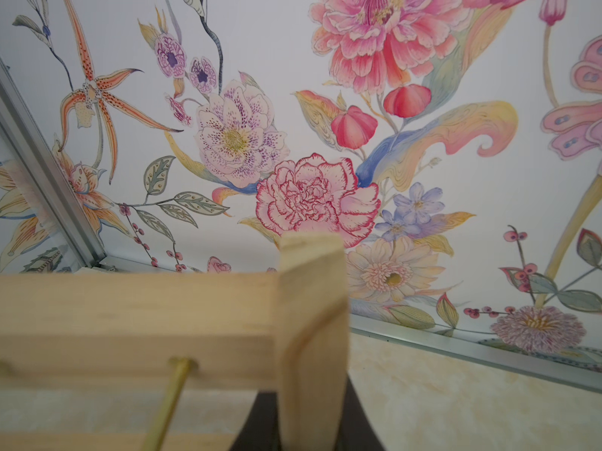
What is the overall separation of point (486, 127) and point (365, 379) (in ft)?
0.909

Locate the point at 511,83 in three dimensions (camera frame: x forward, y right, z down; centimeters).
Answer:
(19.6, 17.0, -10.6)

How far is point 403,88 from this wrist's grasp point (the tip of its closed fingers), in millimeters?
223

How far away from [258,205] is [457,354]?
0.316 meters

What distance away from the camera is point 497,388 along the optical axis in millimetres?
287

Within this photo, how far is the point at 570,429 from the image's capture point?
10.16 inches

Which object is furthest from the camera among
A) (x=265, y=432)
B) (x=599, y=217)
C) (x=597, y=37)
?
(x=599, y=217)

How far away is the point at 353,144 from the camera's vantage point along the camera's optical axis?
0.849ft

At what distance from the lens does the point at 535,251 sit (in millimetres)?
259

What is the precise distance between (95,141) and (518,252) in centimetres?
55.8

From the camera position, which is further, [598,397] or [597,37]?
[598,397]

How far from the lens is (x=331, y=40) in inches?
8.62

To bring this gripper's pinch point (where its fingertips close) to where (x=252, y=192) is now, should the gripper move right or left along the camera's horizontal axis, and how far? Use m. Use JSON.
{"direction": "left", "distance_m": 0.065}

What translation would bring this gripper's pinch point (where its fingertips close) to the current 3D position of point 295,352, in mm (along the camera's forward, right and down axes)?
(-43, -3, -22)

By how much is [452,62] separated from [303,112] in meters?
0.135

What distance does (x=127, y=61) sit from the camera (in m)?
0.289

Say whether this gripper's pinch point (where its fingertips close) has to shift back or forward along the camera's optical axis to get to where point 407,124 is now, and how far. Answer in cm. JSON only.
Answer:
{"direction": "forward", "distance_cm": 13.8}

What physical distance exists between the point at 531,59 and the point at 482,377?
306 millimetres

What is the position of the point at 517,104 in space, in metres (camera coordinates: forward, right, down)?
(0.202, 0.179, -0.093)

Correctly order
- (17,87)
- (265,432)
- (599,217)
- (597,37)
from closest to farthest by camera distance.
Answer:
(265,432) < (597,37) < (599,217) < (17,87)

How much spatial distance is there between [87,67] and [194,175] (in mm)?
172

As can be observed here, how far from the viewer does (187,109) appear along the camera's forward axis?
0.297 metres

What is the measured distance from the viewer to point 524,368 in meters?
0.312

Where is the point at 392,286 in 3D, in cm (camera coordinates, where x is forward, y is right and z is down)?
(33.7, 12.3, 7.5)

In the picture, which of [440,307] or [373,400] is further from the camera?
[440,307]

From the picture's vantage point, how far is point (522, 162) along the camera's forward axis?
221 mm

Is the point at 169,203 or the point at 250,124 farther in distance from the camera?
the point at 169,203
